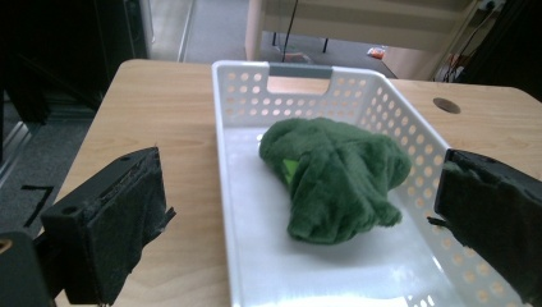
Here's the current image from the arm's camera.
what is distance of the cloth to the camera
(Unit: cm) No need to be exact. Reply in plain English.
23 cm.

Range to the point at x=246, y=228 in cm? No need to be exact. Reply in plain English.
Estimated at 25 cm.

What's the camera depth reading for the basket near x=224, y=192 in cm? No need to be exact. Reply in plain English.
I'd say 18 cm.

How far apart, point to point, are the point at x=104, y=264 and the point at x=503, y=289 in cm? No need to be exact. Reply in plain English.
Just about 26 cm.

